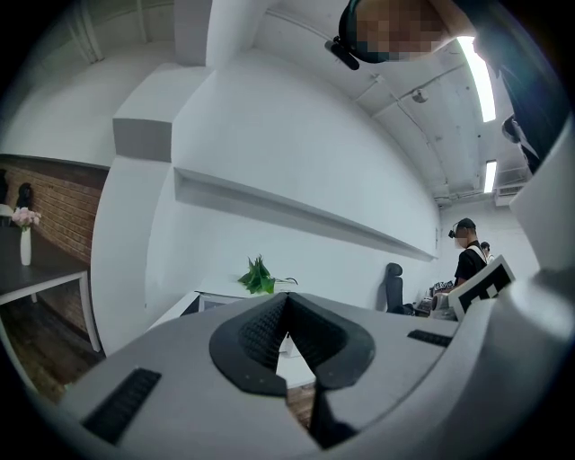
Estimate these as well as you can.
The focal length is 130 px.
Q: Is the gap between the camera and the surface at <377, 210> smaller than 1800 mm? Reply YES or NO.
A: YES.
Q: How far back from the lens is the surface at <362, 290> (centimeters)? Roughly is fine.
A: 121 cm.
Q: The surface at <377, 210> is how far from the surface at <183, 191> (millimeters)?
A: 1566 mm.
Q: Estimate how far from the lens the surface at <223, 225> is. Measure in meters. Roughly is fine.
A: 0.78 m.
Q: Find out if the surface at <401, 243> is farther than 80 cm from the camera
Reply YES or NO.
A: YES.
